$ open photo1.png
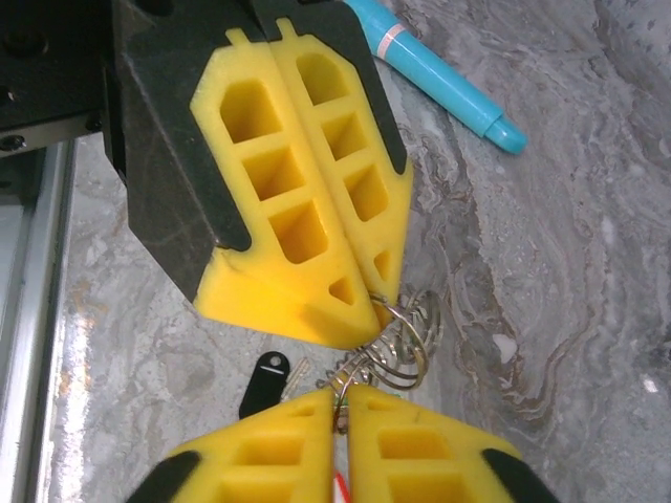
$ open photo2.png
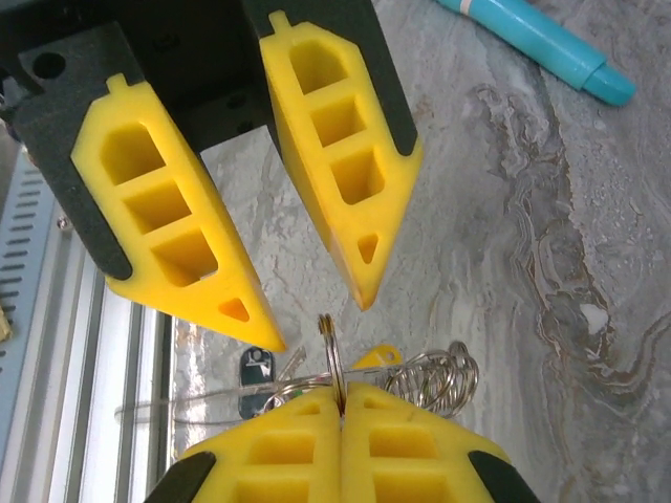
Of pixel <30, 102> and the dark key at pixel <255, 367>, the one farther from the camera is the dark key at pixel <255, 367>.
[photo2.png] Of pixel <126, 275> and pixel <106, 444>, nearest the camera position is pixel <126, 275>.
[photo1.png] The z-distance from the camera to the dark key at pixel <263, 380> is 25.1 cm.
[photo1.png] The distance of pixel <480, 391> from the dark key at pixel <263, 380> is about 14.6 cm.
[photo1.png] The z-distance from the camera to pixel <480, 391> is 27.7 cm.
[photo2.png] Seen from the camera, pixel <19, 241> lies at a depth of 31.3 cm.
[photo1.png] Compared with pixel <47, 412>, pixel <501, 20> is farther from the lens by 31.9 cm.
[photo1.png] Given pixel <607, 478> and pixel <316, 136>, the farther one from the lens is pixel <607, 478>.
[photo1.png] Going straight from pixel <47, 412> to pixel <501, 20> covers 63.5 cm.
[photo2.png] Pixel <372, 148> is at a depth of 9.0 cm.
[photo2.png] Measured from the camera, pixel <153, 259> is 8.2 cm away.
